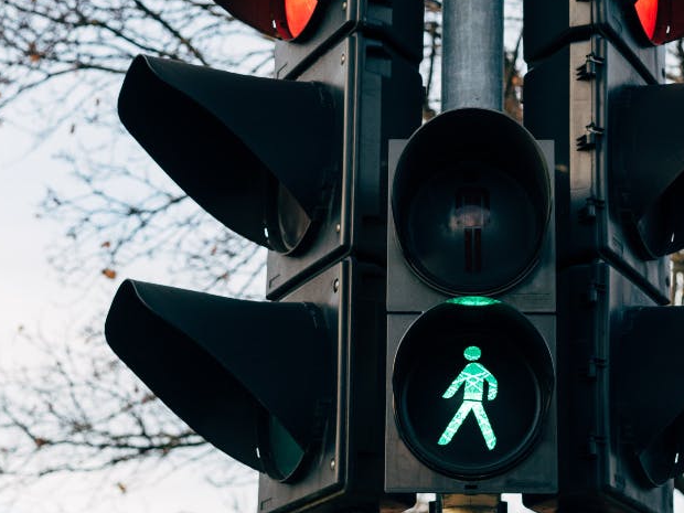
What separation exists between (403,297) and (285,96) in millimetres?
594

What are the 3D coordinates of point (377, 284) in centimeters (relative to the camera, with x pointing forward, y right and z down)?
(341, 7, 5)

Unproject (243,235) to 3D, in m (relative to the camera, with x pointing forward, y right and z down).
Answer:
(3.83, -0.22, -0.05)

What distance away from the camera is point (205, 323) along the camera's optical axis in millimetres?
3272

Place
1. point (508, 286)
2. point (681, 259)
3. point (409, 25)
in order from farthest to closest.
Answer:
point (681, 259)
point (409, 25)
point (508, 286)

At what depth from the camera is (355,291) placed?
3.38 meters

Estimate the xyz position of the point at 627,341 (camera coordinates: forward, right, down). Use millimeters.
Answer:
(3361, 559, 168)

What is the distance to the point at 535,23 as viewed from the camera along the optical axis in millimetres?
3736

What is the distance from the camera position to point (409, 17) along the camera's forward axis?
3733 mm

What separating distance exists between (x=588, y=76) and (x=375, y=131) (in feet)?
1.49

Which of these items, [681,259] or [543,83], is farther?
[681,259]

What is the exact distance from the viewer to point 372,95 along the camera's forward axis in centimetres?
356

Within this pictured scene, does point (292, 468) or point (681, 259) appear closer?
point (292, 468)

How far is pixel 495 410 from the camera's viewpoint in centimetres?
315

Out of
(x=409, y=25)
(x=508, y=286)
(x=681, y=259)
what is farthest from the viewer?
(x=681, y=259)

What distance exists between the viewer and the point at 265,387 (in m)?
3.26

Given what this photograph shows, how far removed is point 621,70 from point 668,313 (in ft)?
1.93

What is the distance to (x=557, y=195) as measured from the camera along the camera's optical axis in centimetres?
345

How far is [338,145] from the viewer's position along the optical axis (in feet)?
11.6

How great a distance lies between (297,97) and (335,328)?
20.5 inches

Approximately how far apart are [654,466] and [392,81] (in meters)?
0.97

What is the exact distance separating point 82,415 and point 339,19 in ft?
35.2
